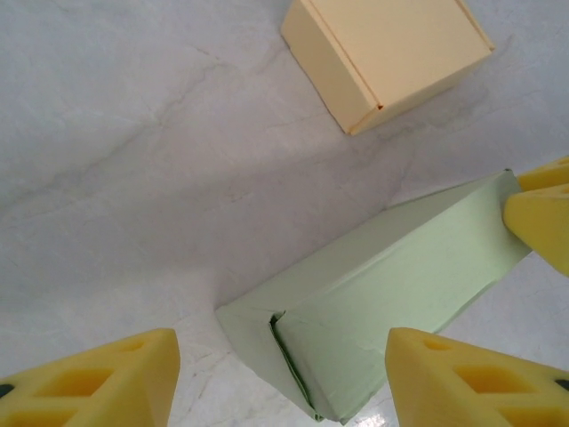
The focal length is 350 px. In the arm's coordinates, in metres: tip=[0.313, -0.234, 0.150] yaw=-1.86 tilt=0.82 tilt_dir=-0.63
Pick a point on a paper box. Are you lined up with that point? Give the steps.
Paper box: at (391, 294)
Going straight down, the gripper lands at: (208, 335)
Offset right in the picture ≈ 0.053 m
Offset up in the picture ≈ 0.017 m
Picture right, in the arm's axes = (cos(yaw), sin(yaw)) = (cos(-1.86), sin(-1.86)) = (-0.285, -0.958)
Picture up, in the arm's axes = (-sin(yaw), cos(yaw)) = (0.958, -0.285)
Move = offset right · picture right + offset up · picture up = 0.053 · (-0.285, -0.958) + 0.017 · (0.958, -0.285) = (0.001, -0.056) m
Target = tip + move = (0.313, -0.234) + (0.001, -0.056) = (0.314, -0.290) m
Distance to move = √(0.001² + (-0.056)²) = 0.056 m
Lined up (within 0.02 m)? 0.056 ≥ 0.02, so no
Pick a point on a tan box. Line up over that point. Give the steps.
Tan box: at (391, 53)
Going straight down, the gripper lands at: (208, 335)
Offset right in the picture ≈ 0.115 m
Offset up in the picture ≈ 0.196 m
Picture right, in the arm's axes = (cos(yaw), sin(yaw)) = (cos(-1.86), sin(-1.86)) = (-0.285, -0.958)
Picture up, in the arm's axes = (-sin(yaw), cos(yaw)) = (0.958, -0.285)
Move = offset right · picture right + offset up · picture up = 0.115 · (-0.285, -0.958) + 0.196 · (0.958, -0.285) = (0.155, -0.166) m
Target = tip + move = (0.313, -0.234) + (0.155, -0.166) = (0.468, -0.400) m
Distance to move = √(0.155² + (-0.166)²) = 0.227 m
Lined up before the move (within 0.02 m)? 0.227 ≥ 0.02, so no
